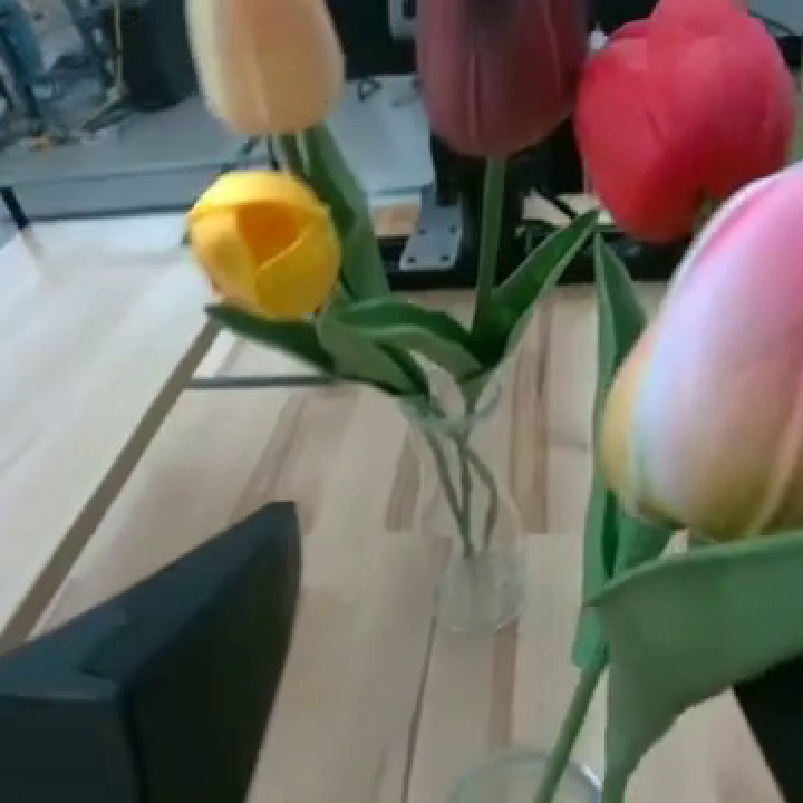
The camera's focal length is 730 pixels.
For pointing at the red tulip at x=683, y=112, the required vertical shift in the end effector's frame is up.
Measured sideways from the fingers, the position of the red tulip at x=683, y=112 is 0.032m to the right.
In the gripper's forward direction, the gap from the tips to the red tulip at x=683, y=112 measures 0.034m.
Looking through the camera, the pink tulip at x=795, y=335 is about 0.068m away.
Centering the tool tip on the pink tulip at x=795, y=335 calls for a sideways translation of 0.024m to the right.
